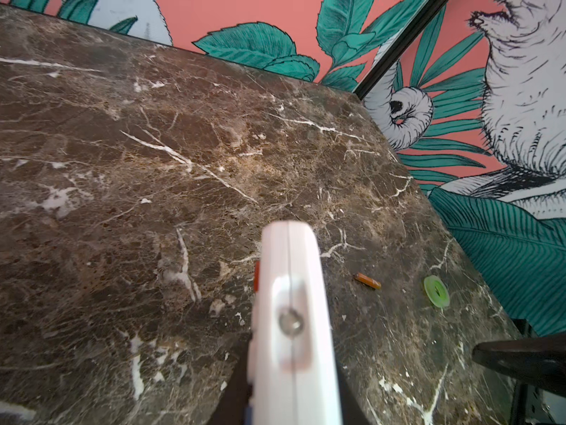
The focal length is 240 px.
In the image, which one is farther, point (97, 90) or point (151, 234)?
point (97, 90)

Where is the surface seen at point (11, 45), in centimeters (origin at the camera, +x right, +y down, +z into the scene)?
(-28.0, -16.1, 24.3)

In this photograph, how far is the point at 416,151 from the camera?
0.69m

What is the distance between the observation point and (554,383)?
0.502ft

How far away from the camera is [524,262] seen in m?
0.56

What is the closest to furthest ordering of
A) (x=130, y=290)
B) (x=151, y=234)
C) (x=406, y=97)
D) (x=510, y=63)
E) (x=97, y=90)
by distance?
(x=130, y=290) < (x=151, y=234) < (x=97, y=90) < (x=510, y=63) < (x=406, y=97)

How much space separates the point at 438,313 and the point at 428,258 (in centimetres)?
10.9

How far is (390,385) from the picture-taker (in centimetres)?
29.3

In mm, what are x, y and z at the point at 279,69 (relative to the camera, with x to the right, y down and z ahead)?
(-8, -320, 562)

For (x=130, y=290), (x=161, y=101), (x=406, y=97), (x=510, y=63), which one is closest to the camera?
(x=130, y=290)

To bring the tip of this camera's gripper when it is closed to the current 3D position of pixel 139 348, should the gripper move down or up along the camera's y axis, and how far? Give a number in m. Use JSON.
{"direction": "down", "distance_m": 0.050}

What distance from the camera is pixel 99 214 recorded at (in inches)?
8.50

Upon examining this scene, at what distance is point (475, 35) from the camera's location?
0.55 metres

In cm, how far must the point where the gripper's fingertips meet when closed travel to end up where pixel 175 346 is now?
14.8

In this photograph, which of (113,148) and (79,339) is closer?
(79,339)

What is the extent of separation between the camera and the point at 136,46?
0.33 metres

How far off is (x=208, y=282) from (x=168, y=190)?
10.4 centimetres

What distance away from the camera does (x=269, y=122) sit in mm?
417

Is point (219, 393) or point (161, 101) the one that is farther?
point (161, 101)

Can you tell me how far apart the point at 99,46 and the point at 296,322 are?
15.89 inches

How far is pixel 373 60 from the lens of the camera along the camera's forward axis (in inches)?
27.22

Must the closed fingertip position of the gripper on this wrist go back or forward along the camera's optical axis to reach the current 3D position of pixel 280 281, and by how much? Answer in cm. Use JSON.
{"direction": "back", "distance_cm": 2.2}

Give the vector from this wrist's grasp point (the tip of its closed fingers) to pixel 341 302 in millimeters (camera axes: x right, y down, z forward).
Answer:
(76, 61, 217)

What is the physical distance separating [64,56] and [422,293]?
1.943 feet

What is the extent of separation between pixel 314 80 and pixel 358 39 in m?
0.14

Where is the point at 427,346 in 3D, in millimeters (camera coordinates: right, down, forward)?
(215, 185, 358)

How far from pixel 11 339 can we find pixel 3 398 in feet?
0.10
